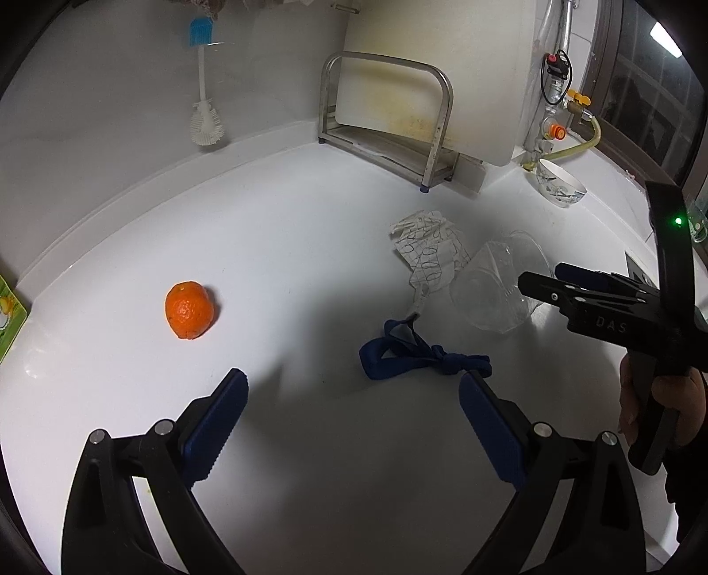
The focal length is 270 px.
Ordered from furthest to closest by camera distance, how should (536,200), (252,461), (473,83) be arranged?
(536,200) → (473,83) → (252,461)

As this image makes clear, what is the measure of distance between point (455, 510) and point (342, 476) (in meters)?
0.08

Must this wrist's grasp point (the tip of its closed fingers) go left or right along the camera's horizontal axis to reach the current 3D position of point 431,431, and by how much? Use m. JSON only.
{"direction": "right", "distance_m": 0.051}

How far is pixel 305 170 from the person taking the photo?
0.34 metres

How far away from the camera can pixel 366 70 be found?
28.0cm

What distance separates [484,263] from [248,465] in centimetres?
21.8

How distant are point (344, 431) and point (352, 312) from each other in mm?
90

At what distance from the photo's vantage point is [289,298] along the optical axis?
0.21 metres

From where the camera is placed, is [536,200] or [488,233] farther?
[536,200]

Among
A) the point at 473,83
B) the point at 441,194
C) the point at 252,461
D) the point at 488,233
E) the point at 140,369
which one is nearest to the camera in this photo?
the point at 252,461

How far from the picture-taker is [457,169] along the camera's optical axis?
0.35 metres

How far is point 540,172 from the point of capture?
1.269 feet

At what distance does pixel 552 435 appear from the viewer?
0.06 metres

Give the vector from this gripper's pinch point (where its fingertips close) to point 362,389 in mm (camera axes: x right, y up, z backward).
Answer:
(5, -26, -40)

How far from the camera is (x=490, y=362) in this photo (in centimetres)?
17.3

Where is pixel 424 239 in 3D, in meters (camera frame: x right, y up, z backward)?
(0.058, 0.047, -0.217)

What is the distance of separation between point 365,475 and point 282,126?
1.453ft

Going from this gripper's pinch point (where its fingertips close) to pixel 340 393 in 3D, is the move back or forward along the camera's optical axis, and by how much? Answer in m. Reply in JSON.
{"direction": "forward", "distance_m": 0.037}

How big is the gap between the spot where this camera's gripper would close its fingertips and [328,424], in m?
0.05

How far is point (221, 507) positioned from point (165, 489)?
0.12 m

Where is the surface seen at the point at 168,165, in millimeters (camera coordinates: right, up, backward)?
(-238, 169, -258)

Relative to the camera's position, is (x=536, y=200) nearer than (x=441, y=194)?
No

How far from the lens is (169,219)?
0.849ft

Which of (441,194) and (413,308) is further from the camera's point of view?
(441,194)

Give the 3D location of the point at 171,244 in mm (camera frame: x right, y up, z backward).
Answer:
(-193, 55, -235)

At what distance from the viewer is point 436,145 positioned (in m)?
0.28

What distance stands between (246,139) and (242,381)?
35.6cm
